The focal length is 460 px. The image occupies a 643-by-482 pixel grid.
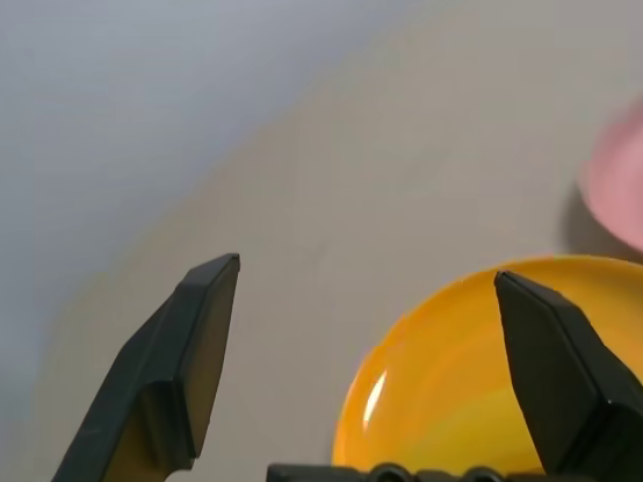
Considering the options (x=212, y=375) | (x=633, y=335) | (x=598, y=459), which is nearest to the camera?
(x=598, y=459)

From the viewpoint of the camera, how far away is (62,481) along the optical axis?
0.202ft

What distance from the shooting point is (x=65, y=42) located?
61.9cm

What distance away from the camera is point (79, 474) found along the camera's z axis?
6.3cm

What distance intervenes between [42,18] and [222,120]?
25.5 cm

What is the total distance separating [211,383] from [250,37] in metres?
0.670

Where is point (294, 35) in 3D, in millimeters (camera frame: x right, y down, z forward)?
(-41, -308, 697)

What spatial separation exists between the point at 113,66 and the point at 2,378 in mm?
532

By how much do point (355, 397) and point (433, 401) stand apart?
0.046 m

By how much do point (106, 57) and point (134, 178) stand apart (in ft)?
0.563

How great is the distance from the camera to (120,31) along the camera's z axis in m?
0.631

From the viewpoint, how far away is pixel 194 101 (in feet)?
2.271

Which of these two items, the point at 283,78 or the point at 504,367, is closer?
the point at 504,367

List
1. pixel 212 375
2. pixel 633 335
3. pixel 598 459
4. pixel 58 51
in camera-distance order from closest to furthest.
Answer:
pixel 598 459 → pixel 212 375 → pixel 633 335 → pixel 58 51

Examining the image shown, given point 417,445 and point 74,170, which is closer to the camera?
point 417,445

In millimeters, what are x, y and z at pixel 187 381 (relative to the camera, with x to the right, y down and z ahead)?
(-24, 25, 82)

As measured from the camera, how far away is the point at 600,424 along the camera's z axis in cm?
7.7

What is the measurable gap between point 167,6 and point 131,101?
139 mm

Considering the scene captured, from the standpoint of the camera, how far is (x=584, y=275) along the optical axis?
243mm

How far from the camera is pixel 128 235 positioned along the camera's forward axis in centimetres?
73.8

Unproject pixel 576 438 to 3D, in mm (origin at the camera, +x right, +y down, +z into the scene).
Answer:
(47, 36, 82)

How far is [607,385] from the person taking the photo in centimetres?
7.8
